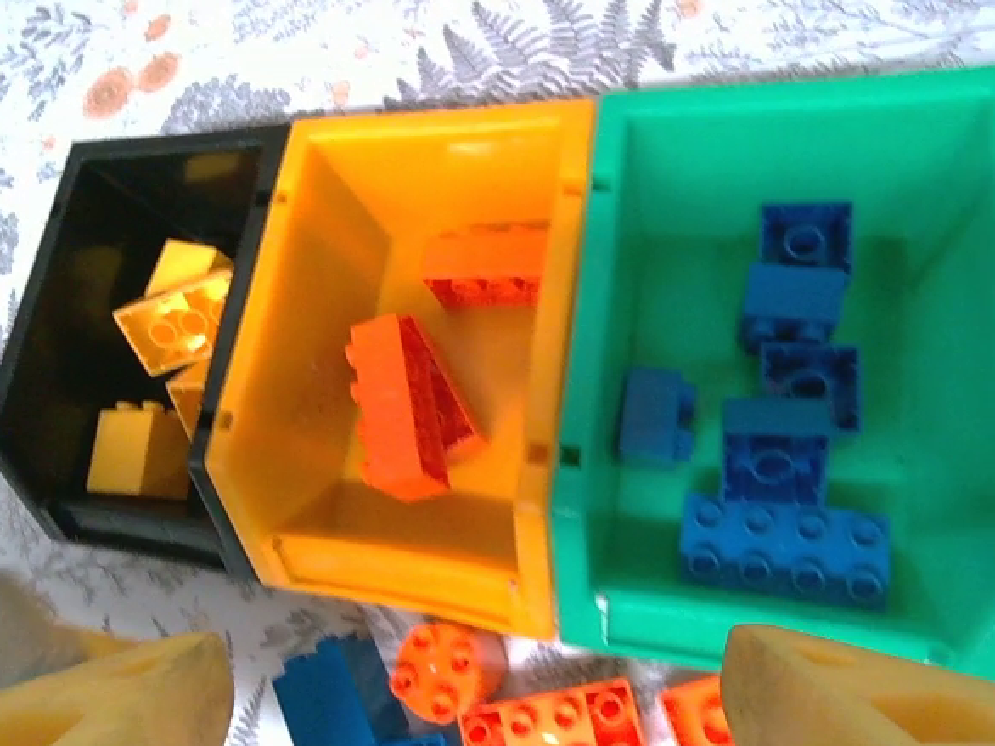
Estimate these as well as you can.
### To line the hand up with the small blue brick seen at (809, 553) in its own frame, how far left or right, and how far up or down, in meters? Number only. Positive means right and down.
[0.112, 0.063]

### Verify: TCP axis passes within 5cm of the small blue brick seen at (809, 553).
no

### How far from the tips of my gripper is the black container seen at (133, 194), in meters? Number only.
0.312

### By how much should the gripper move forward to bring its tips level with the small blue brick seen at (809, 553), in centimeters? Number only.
10.5

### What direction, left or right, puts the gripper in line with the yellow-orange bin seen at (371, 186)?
left

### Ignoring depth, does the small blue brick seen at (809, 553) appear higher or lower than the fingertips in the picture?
higher

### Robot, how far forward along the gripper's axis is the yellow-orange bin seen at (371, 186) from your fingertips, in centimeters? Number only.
22.0

